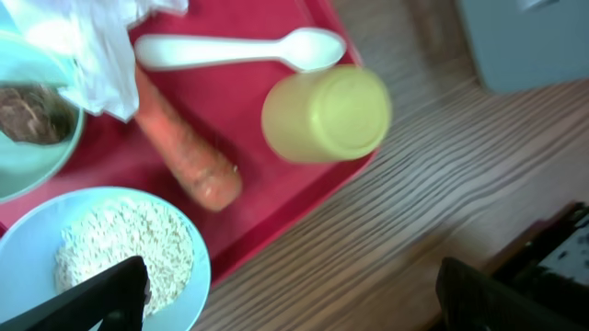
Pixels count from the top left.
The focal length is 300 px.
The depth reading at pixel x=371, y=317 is thirty-one centimetres.
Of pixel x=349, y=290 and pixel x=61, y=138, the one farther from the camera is pixel x=349, y=290.
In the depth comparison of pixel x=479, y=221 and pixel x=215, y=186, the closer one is pixel x=215, y=186.
